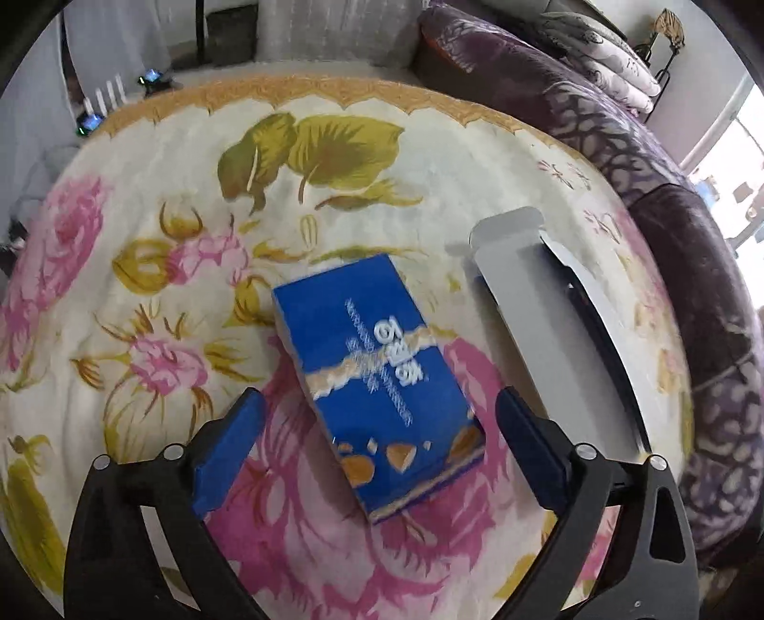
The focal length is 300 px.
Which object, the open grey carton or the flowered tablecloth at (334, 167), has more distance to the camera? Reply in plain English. Between the open grey carton and the flowered tablecloth, the object deeper in the scene is the flowered tablecloth.
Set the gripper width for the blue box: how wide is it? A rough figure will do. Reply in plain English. Side to side, the width of the blue box is about 2 in.
